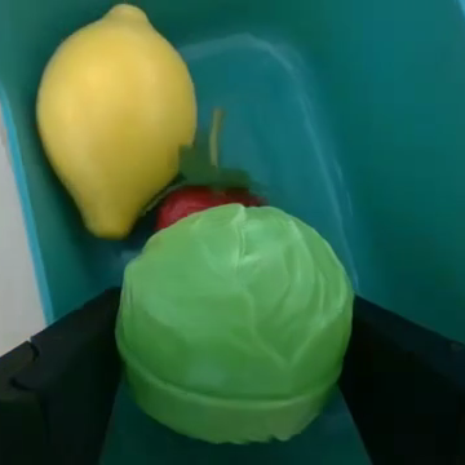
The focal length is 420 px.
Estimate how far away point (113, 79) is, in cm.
10.3
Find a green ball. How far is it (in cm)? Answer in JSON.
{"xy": [234, 322], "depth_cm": 7.0}
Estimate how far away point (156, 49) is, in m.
0.109
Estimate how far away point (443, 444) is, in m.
0.064
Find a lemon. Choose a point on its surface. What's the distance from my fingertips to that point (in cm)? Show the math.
Where the fingertips would meet: pixel (229, 309), depth ≈ 11.0 cm
Lemon: pixel (118, 116), depth ≈ 10.4 cm
Ahead = object depth - fingertip depth = 10.4 - 11.0 = -0.6 cm
Right of the fingertips ≈ -2.8 cm
Down from the fingertips ≈ -4.9 cm
Distance = √(ahead² + right² + down²) = √((-0.6)² + (-2.8)² + (-4.9)²) = 5.7 cm
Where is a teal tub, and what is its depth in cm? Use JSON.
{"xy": [446, 194], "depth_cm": 9.6}
